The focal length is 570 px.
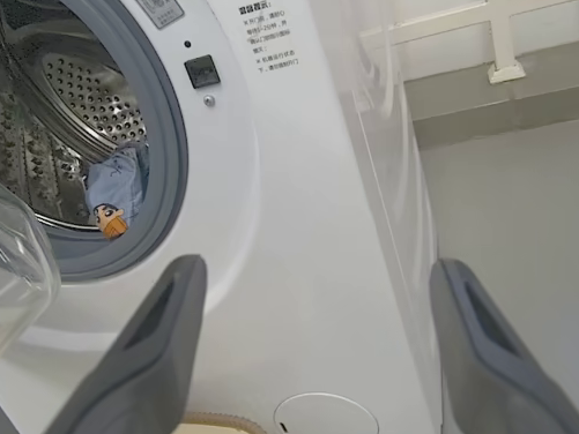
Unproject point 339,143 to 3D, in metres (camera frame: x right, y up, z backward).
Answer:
(0.036, 0.052, -0.402)

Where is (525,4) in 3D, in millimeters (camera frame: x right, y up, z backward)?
(453, 408, -1051)

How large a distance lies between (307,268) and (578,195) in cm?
62.2

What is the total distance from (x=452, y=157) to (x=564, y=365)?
1.846 ft

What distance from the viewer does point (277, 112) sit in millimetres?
397

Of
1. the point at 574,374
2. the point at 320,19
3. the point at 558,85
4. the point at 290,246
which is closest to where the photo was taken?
the point at 320,19

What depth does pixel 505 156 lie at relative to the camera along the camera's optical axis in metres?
1.060

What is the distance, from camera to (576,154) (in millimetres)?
992

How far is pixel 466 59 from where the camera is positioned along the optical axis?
3.878ft

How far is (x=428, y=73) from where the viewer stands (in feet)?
4.003

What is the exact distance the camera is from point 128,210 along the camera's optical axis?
0.562 metres

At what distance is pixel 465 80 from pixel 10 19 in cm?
87.2

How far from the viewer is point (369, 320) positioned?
1.594 feet

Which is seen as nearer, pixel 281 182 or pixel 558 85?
pixel 281 182

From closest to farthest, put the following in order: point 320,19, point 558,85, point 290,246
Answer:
point 320,19
point 290,246
point 558,85

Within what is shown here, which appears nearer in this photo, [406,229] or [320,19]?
[320,19]

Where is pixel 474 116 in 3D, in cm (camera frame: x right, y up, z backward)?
(36.9, 20.1, -111.0)

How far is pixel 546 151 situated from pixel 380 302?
709 millimetres

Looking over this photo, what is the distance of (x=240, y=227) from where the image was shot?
475mm

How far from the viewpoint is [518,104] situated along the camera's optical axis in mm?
1084

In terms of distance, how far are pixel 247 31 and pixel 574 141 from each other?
0.860 m

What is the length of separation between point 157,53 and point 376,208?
0.657 ft
